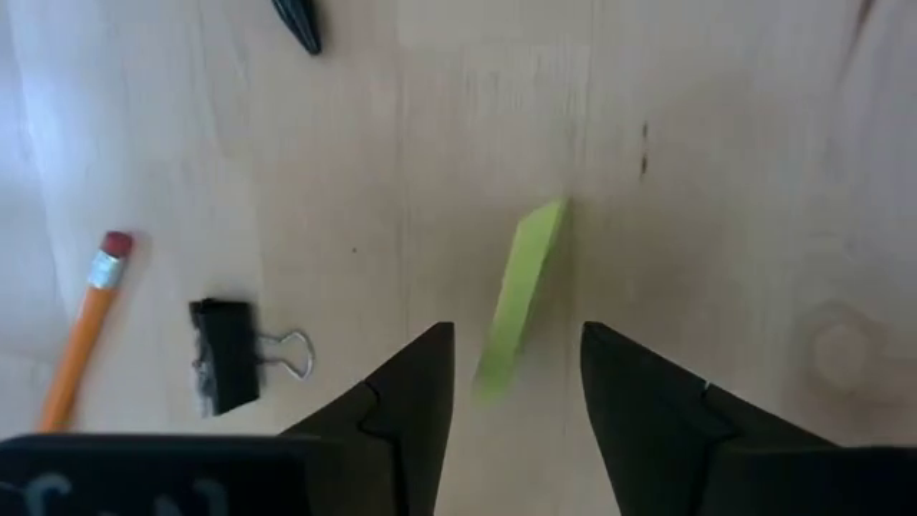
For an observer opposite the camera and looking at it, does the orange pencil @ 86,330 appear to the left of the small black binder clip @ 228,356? no
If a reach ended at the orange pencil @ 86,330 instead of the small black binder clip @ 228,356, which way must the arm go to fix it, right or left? right
